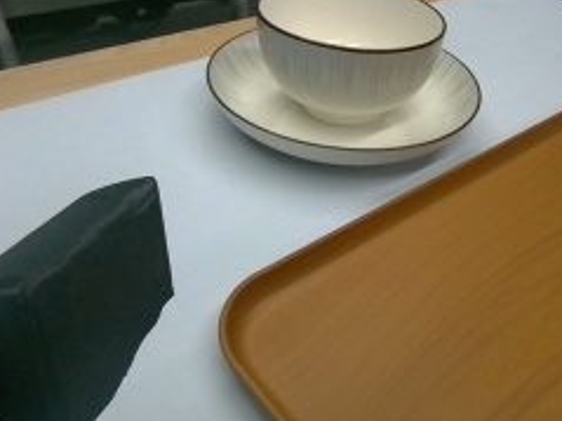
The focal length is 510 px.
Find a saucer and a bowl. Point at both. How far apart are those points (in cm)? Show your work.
Saucer: pixel (422, 125), depth ≈ 34.7 cm
Bowl: pixel (349, 34), depth ≈ 36.4 cm
Gap in the image plane ≈ 8.5 cm
Depth gap = 36.4 - 34.7 = 1.7 cm
Total distance = sqrt(gap in the image plane^2 + depth gap^2) = sqrt(8.5^2 + 1.7^2) = 8.7 cm
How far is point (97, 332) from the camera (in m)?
0.069
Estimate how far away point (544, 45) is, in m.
0.500
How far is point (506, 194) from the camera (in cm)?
30.6
